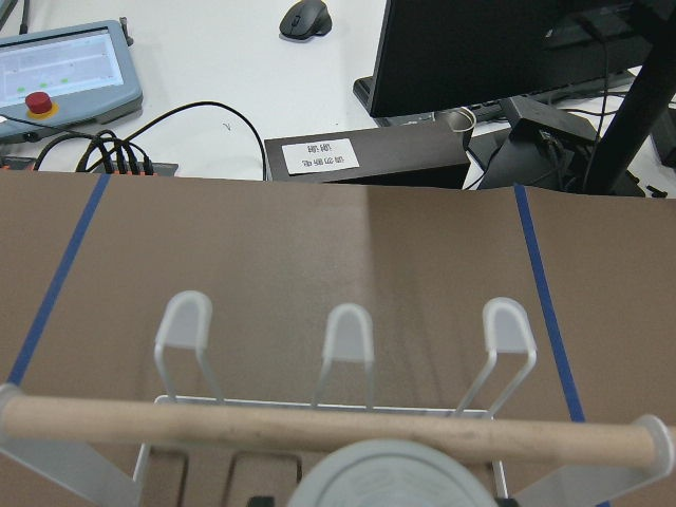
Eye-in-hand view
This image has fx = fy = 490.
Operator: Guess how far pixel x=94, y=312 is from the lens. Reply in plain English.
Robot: Close to 14.9 inches.
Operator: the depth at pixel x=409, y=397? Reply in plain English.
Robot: About 13.8 inches.
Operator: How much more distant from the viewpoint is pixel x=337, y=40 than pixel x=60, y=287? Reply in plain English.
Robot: Just about 17.3 inches.
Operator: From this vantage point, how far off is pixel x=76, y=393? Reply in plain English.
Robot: Around 13.3 inches.
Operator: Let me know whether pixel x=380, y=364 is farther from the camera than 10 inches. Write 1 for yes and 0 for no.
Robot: 1
